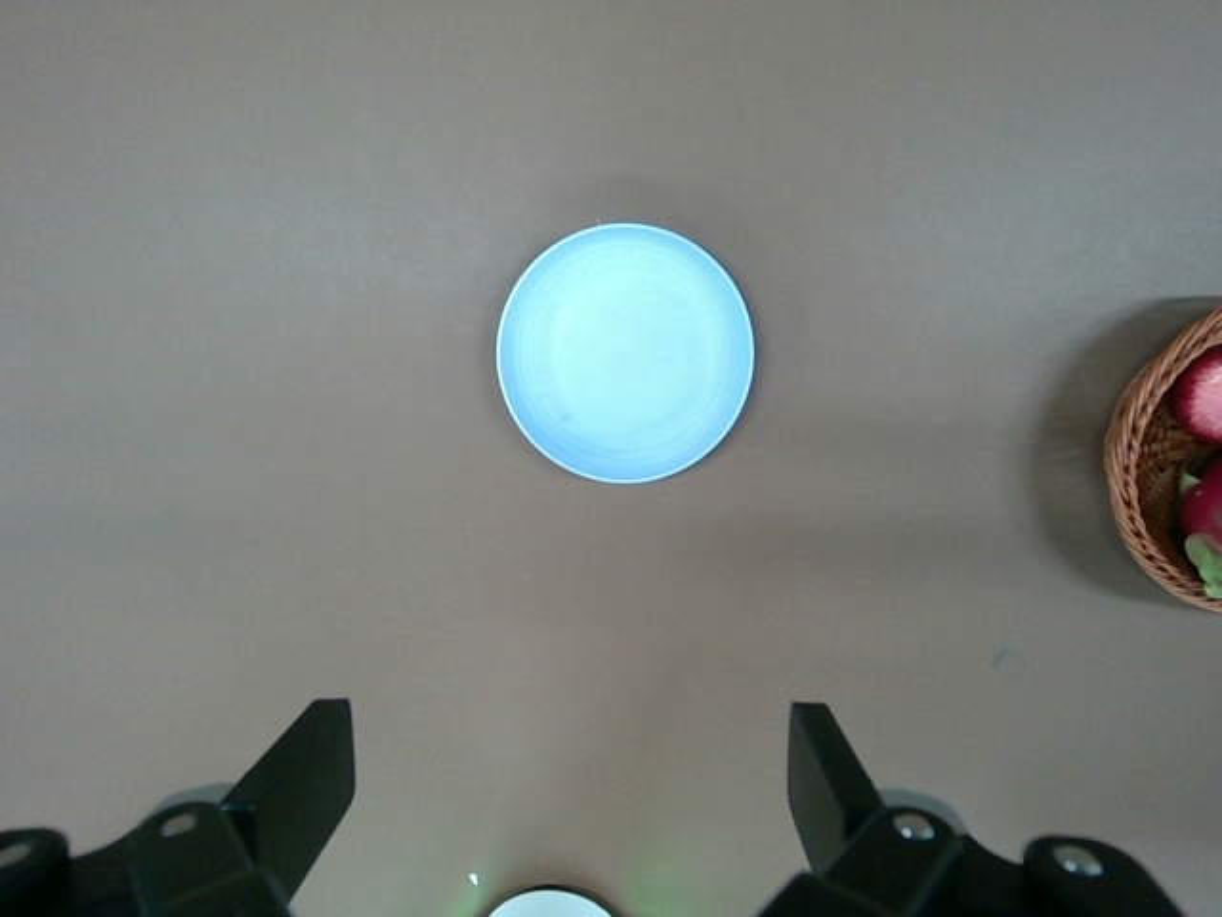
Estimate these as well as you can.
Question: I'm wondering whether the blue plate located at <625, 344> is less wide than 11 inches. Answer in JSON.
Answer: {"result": true}

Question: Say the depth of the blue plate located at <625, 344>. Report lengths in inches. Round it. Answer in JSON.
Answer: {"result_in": 23}

